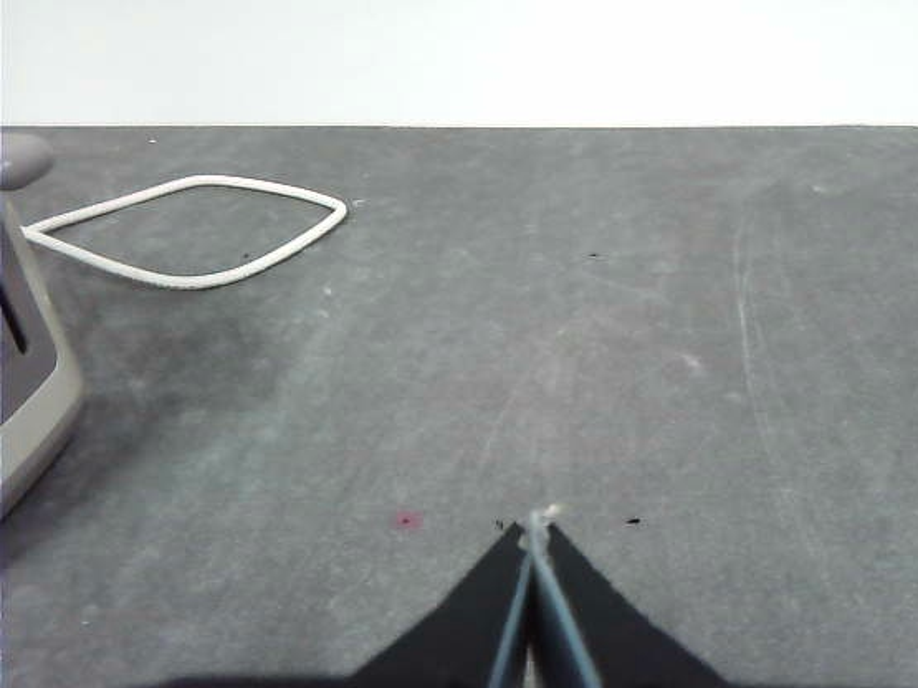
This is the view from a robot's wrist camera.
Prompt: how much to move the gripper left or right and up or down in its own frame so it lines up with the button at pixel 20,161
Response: left 16.3 centimeters / up 5.6 centimeters

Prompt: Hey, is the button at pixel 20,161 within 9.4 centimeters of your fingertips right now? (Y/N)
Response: N

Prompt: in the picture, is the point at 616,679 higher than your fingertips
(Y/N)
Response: N

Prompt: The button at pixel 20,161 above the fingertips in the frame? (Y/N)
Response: Y

